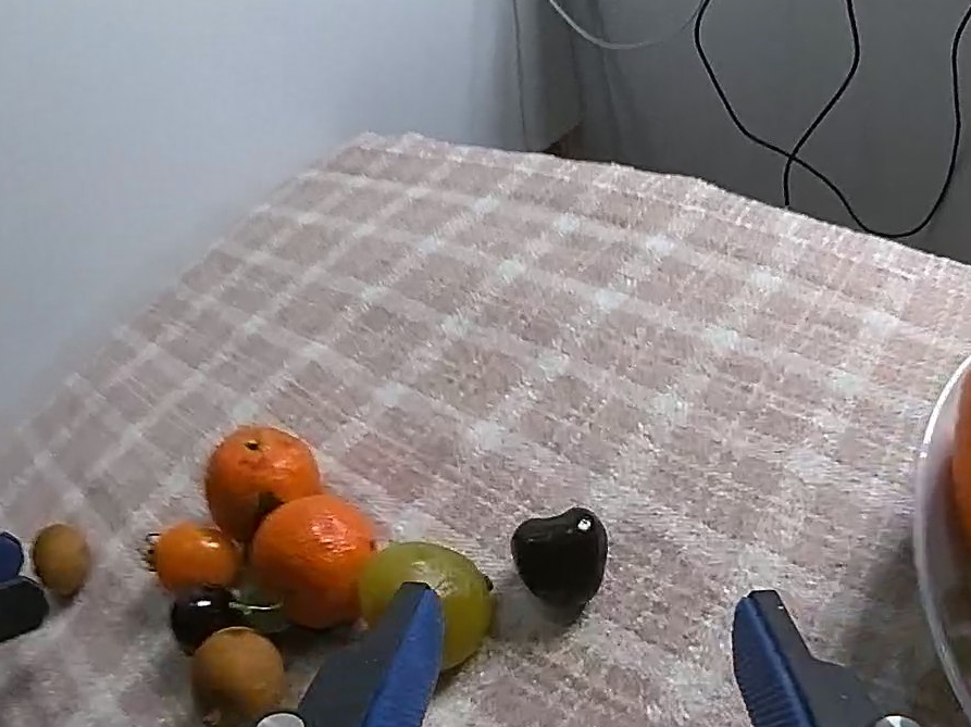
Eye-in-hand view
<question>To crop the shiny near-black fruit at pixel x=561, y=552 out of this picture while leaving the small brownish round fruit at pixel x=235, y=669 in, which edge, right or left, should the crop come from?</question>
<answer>right</answer>
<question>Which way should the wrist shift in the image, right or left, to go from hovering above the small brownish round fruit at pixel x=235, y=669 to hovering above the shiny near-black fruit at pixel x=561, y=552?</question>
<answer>right</answer>
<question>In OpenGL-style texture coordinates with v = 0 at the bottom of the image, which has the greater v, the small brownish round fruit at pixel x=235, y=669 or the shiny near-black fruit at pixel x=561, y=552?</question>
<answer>the shiny near-black fruit</answer>
